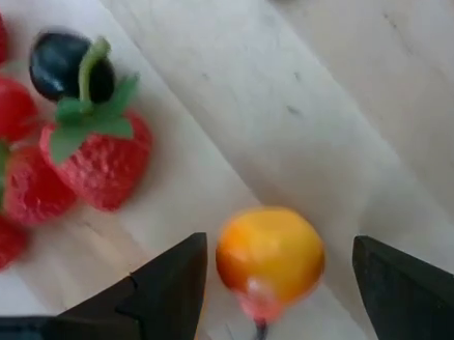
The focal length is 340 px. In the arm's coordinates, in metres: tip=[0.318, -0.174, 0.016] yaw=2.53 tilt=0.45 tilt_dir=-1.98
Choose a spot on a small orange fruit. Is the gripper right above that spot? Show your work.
Small orange fruit: at (270, 255)
Where the gripper would land: (281, 248)
Gap right in the image ≈ -0.003 m
Gap up in the image ≈ 0.000 m
Image right, in the arm's axes = (cos(yaw), sin(yaw)) = (cos(2.53), sin(2.53)) = (-0.819, 0.574)
Image up, in the arm's axes = (-sin(yaw), cos(yaw)) = (-0.574, -0.819)
Move = gap right * image right + gap up * image up = -0.003 * (-0.819, 0.574) + 0.000 * (-0.574, -0.819) = (0.002, -0.002) m
Target = tip + move = (0.318, -0.174) + (0.002, -0.002) = (0.320, -0.176) m
Distance to move = sqrt(0.002^2 + (-0.002)^2) = 0.003 m
Lined up (within 0.02 m)? 0.003 < 0.02, so yes
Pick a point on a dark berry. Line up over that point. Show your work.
Dark berry: at (64, 63)
Where the gripper would land: (281, 248)
Gap right in the image ≈ -0.065 m
Gap up in the image ≈ 0.057 m
Image right, in the arm's axes = (cos(yaw), sin(yaw)) = (cos(2.53), sin(2.53)) = (-0.819, 0.574)
Image up, in the arm's axes = (-sin(yaw), cos(yaw)) = (-0.574, -0.819)
Move = gap right * image right + gap up * image up = -0.065 * (-0.819, 0.574) + 0.057 * (-0.574, -0.819) = (0.021, -0.084) m
Target = tip + move = (0.318, -0.174) + (0.021, -0.084) = (0.339, -0.258) m
Distance to move = sqrt(0.021^2 + (-0.084)^2) = 0.087 m
Lined up before moving (within 0.02 m)? 0.087 >= 0.02, so no
